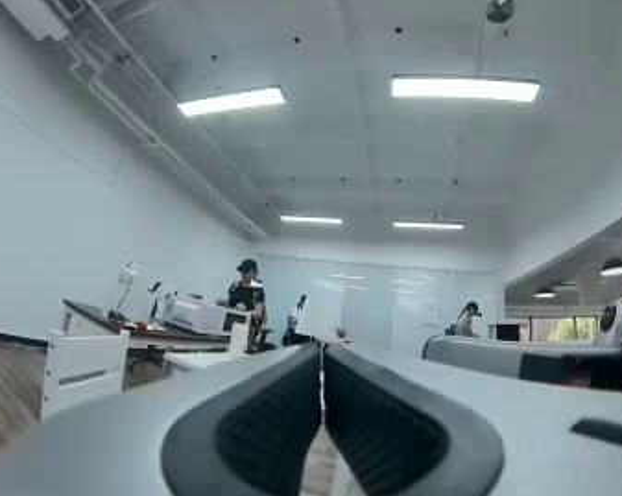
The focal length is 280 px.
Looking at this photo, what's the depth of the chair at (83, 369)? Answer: About 0.61 meters.
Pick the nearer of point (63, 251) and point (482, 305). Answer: Point (63, 251).
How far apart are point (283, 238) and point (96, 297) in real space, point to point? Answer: About 4.00 meters.
